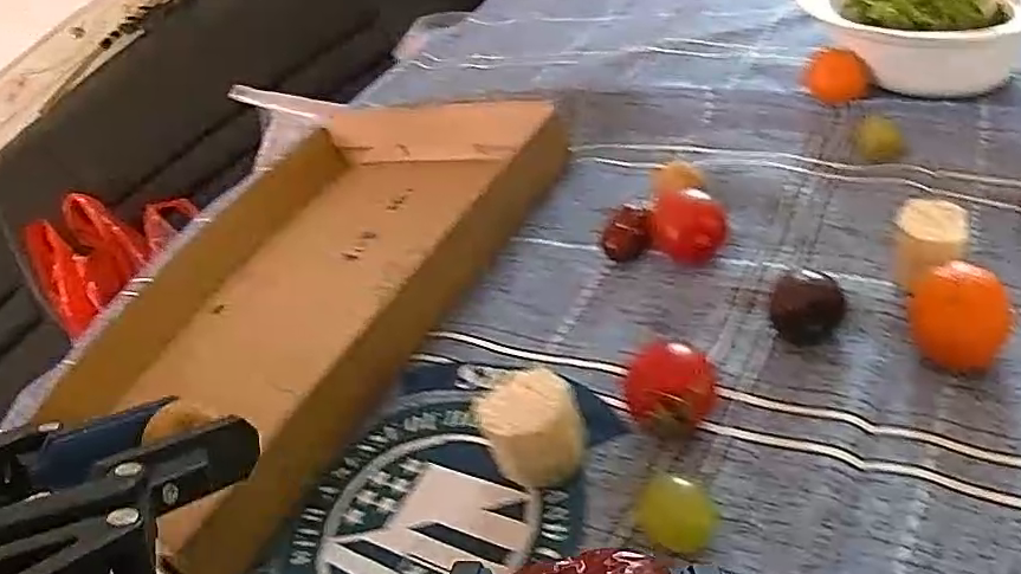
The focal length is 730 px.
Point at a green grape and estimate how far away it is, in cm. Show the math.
Position in the image: (677, 511)
Endpoints: (640, 496), (714, 533)
Span in the image = √((714 − 640)² + (533 − 496)²) = 83 px
True span ≈ 2.5 cm
Depth = focal length × true span / span in the image = 730 × 2.5 / 83 = 22.0 cm
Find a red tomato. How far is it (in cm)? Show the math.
Position in the image: (671, 387)
Endpoints: (627, 367), (713, 410)
Span in the image = √((713 − 627)² + (410 − 367)²) = 96 px
True span ≈ 3.2 cm
Depth = focal length × true span / span in the image = 730 × 3.2 / 96 = 24.3 cm
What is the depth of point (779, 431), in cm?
23.7
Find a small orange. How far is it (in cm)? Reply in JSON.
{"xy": [837, 73], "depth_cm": 34.5}
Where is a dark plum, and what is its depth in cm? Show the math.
Position in the image: (807, 304)
Endpoints: (807, 273), (807, 346)
Span in the image = 346 − 273 = 73 px
True span ≈ 2.6 cm
Depth = focal length × true span / span in the image = 730 × 2.6 / 73 = 26.0 cm
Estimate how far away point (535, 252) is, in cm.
34.7
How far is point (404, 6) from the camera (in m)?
1.224
